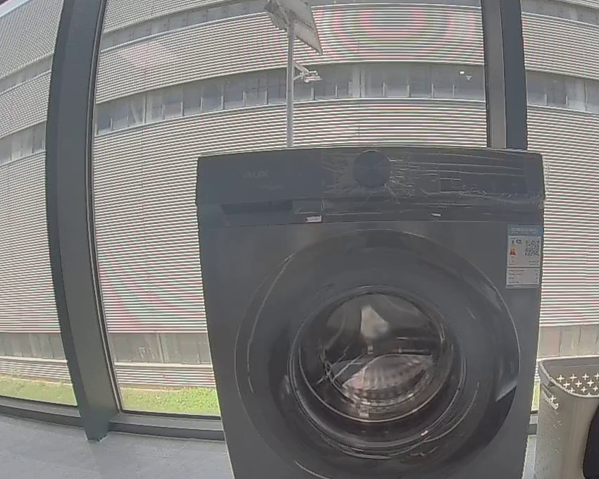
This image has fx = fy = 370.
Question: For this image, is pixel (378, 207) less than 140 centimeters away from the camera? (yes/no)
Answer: yes

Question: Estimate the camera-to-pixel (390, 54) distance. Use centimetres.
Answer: The z-distance from the camera to pixel (390, 54) is 111.6 centimeters.

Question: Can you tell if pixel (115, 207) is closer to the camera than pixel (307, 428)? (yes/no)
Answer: no

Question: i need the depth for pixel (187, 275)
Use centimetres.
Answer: The distance from the camera to pixel (187, 275) is 130.1 centimeters.

